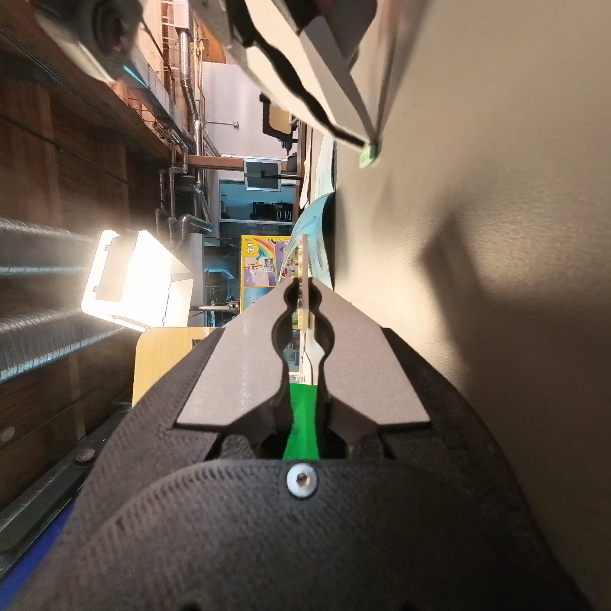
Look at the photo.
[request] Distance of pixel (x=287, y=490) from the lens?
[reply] ~1.9 inches
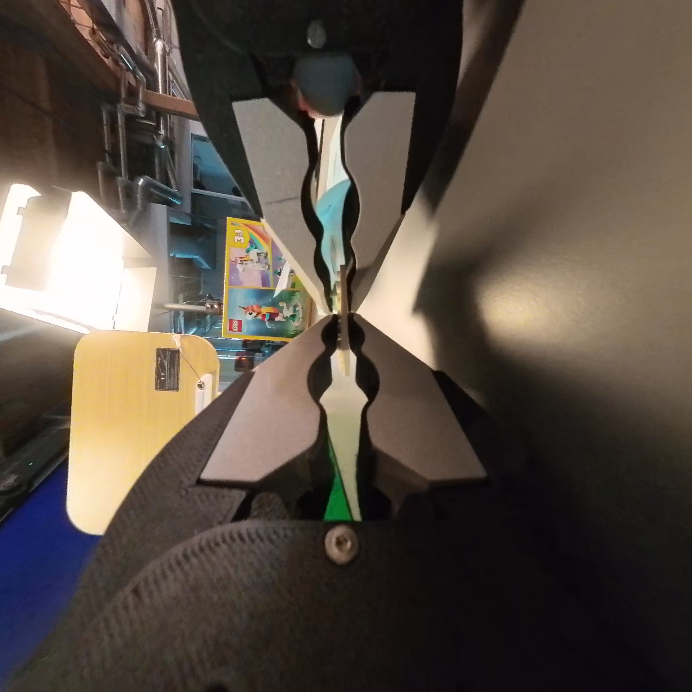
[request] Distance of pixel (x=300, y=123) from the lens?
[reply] ~4.2 inches
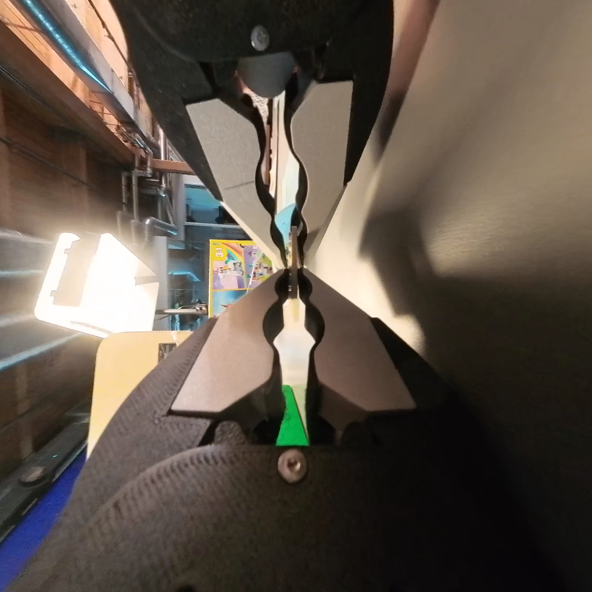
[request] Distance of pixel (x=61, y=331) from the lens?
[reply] ~104.4 inches
